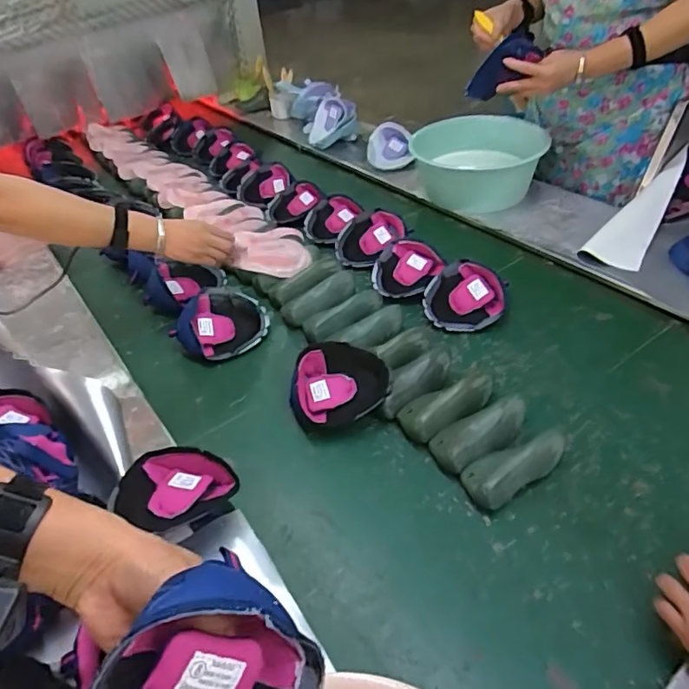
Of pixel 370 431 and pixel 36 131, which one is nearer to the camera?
pixel 370 431

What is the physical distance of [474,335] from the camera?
37.67 inches

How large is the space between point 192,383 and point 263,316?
175mm

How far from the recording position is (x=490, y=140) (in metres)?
1.364

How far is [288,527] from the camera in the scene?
2.296ft

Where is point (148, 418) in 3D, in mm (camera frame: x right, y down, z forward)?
(-299, 113, 821)

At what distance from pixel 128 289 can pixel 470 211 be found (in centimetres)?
79.2

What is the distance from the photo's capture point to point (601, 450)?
74.8 cm

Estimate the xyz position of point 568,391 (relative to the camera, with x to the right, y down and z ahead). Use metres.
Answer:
(0.351, 0.074, 0.841)

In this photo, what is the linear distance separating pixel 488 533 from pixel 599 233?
704 millimetres

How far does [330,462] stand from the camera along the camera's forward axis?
2.522 feet

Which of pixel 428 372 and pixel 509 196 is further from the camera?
pixel 509 196

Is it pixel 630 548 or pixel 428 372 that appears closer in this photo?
pixel 630 548

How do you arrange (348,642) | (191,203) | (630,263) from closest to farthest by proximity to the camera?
(348,642), (630,263), (191,203)

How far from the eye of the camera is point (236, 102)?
2.136m

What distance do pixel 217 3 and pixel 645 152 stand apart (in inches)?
63.06

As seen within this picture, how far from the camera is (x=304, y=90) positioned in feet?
5.804

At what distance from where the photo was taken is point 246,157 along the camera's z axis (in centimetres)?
165.2

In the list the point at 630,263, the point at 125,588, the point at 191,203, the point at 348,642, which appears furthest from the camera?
the point at 191,203

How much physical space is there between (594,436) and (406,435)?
267mm

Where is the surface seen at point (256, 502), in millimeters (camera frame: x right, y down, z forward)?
(-120, 216, 733)

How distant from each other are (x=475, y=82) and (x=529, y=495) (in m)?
0.827

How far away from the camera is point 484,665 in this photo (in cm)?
55.5
